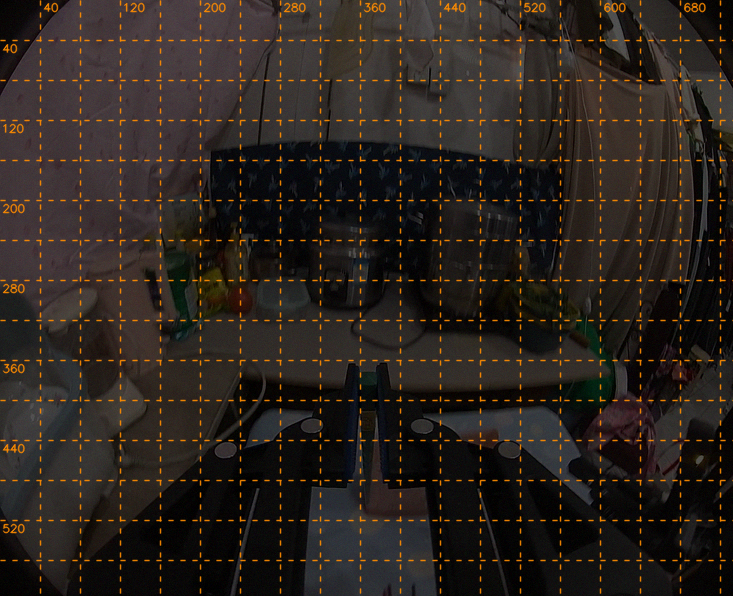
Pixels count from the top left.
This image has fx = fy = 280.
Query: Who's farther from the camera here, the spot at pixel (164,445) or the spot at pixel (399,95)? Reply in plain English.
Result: The spot at pixel (399,95).
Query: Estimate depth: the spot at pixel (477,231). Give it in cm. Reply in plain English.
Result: That's 67.3 centimetres.
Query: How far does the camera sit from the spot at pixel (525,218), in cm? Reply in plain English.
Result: Approximately 97.1 centimetres.
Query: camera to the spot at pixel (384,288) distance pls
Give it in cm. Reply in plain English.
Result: 102.8 centimetres, roughly.
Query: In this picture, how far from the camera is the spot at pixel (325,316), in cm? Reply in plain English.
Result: It's 82.2 centimetres away.
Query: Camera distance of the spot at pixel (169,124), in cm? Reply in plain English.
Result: It's roughly 58.1 centimetres from the lens.
